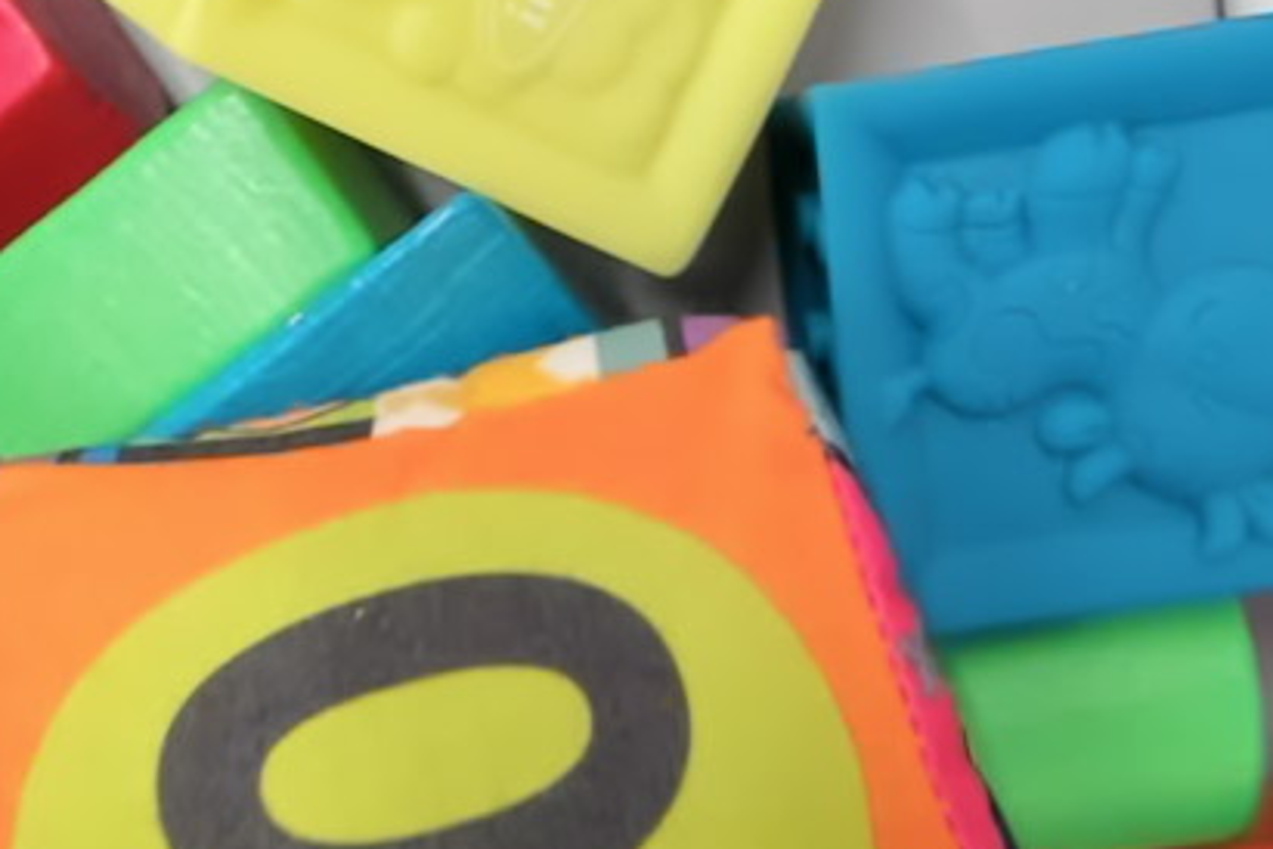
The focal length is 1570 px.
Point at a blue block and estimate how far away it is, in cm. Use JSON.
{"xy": [1101, 305], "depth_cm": 15.2}
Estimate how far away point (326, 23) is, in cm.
13.4
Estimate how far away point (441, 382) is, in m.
0.142
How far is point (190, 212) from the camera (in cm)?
15.7
